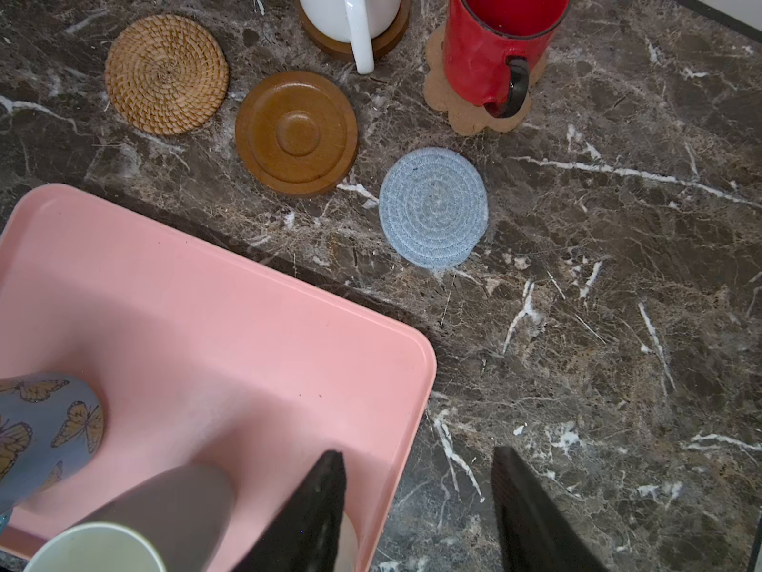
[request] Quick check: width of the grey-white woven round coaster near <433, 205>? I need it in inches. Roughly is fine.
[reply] approx. 4 inches
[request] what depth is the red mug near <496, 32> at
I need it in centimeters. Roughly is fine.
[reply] approx. 22 centimeters
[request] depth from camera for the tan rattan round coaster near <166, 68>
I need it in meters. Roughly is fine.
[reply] approx. 0.29 meters
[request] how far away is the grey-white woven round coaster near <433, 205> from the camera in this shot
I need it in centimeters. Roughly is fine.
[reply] approx. 30 centimeters
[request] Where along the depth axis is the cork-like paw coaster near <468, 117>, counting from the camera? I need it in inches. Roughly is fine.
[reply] approx. 12 inches
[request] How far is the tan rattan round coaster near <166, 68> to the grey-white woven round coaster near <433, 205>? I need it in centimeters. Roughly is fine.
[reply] approx. 27 centimeters
